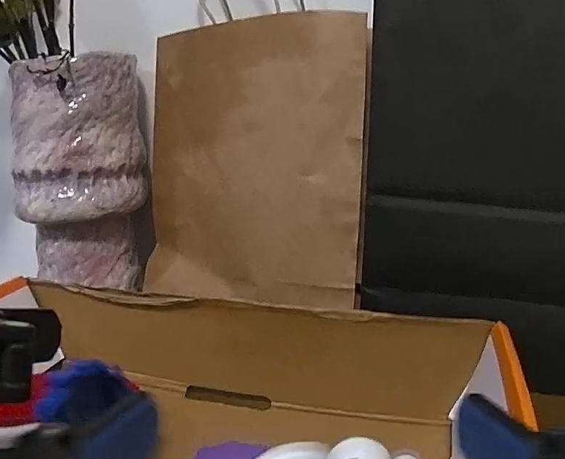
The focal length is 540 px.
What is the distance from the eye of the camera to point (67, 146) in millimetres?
429

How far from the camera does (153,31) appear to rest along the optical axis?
20.13 inches

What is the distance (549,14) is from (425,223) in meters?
0.165

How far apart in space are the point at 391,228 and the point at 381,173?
38 mm

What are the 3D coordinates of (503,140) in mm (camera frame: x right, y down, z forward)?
(140, -59, 321)

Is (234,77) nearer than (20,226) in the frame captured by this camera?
Yes

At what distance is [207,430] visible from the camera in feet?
0.986

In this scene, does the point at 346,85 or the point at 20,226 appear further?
the point at 20,226

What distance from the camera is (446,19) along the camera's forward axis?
32.2cm

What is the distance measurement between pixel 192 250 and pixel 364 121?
0.608 ft

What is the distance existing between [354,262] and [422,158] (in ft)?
0.324

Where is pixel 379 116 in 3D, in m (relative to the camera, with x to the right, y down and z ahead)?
(0.063, -0.076, 0.347)

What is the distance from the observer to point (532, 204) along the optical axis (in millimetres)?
321

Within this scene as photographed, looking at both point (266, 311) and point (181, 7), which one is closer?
point (266, 311)

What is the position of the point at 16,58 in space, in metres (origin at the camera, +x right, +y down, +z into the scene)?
(-0.254, -0.167, 0.450)

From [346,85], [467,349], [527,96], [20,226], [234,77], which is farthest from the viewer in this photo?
[20,226]

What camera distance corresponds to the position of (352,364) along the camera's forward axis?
30.8 centimetres

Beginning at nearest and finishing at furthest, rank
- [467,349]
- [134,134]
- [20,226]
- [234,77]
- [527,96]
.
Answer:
[467,349] → [527,96] → [234,77] → [134,134] → [20,226]

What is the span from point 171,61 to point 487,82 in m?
0.285

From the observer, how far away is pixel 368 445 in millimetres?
206

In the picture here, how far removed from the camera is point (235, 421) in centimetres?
31.1

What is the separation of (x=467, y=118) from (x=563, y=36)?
0.285 ft

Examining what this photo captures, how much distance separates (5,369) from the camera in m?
0.112
